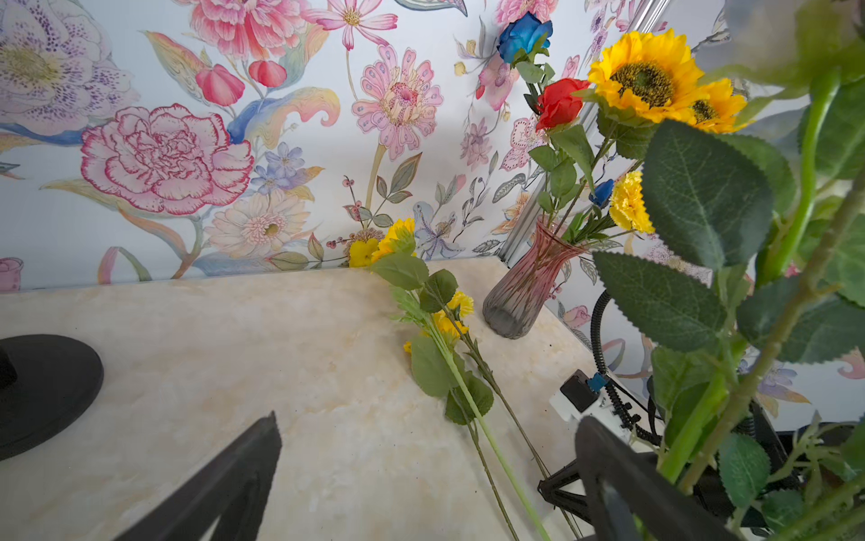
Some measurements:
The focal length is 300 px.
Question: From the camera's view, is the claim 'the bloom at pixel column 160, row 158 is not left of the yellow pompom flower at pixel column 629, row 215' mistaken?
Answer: yes

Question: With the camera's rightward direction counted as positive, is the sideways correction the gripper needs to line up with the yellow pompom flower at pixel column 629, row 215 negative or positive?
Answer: positive

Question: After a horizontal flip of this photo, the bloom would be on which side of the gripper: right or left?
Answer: right

